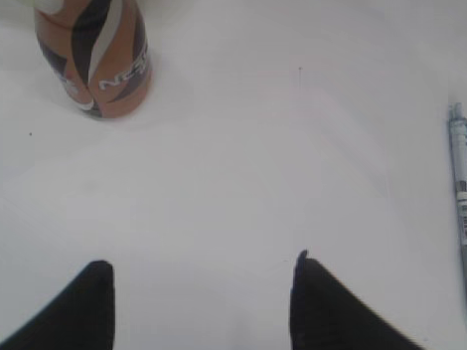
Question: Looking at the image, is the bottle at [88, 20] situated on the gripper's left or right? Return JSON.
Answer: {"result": "left"}

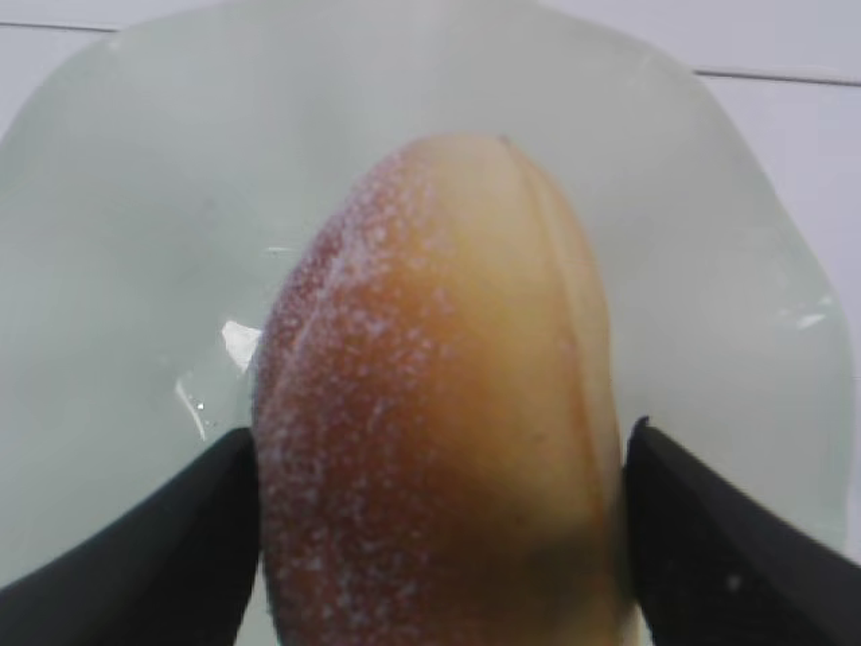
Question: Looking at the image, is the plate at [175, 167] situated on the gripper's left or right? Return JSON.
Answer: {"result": "left"}

